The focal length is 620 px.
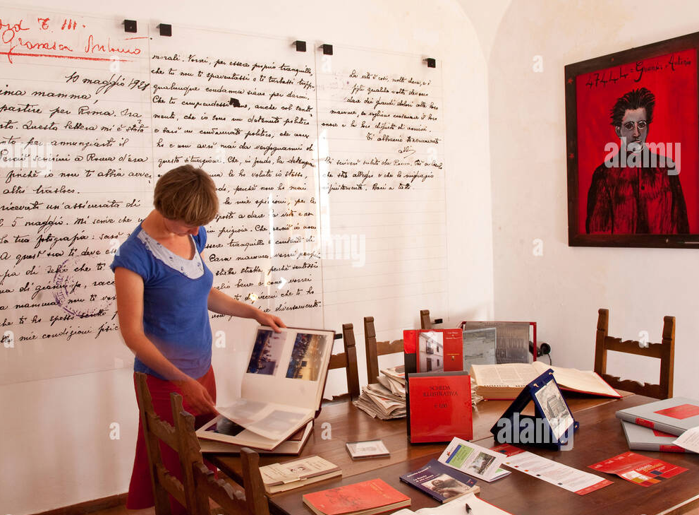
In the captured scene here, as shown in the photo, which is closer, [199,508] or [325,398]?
[199,508]

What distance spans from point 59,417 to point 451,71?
3319 millimetres

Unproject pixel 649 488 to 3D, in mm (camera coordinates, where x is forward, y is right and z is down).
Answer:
(1606, 773, 595)

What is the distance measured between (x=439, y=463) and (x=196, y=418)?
36.6 inches

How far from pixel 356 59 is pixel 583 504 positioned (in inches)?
123

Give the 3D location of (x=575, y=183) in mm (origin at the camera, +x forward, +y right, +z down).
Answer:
(3993, 1421, -464)

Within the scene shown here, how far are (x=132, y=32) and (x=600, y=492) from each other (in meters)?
2.97

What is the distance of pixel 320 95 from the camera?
3838 millimetres

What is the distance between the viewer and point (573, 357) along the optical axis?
408 centimetres

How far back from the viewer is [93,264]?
123 inches

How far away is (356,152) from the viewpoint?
399 cm

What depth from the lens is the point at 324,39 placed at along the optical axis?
386cm

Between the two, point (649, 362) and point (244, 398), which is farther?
point (649, 362)

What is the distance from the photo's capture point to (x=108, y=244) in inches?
124

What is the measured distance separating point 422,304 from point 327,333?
218 centimetres

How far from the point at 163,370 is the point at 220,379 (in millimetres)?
1398

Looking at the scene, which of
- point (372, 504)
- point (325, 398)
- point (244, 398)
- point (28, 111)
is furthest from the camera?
point (325, 398)

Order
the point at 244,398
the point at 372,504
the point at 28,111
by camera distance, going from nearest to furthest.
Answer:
the point at 372,504 < the point at 244,398 < the point at 28,111

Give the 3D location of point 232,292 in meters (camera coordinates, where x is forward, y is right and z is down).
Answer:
(3.52, -0.67, 0.20)

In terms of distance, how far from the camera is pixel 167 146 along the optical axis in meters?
3.32

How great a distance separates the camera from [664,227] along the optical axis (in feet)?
11.5

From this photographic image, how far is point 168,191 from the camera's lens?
2.14m

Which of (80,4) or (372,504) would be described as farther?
(80,4)
